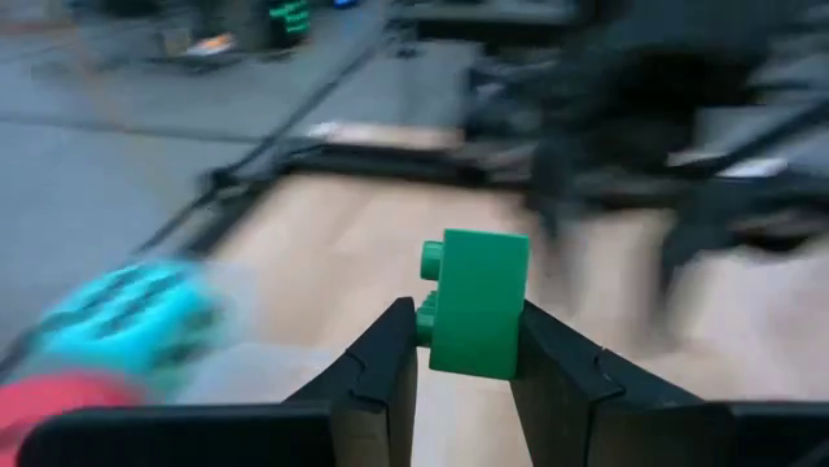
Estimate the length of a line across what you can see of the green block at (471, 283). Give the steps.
True size ≈ 3.1 cm
Endpoints: (461, 373), (478, 232)
Apparent size = sqrt((478 - 461)^2 + (373 - 232)^2) = 142 px
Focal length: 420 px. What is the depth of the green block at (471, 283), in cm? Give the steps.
Depth = focal length * true size / apparent size = 420 * 3.1 / 142 = 9.2 cm
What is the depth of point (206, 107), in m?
3.111
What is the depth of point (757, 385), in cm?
31.2
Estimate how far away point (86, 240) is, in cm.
185.9
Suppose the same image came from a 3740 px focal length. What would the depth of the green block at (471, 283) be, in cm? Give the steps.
Depth = focal length * true size / apparent size = 3740 * 3.1 / 142 = 81.6 cm
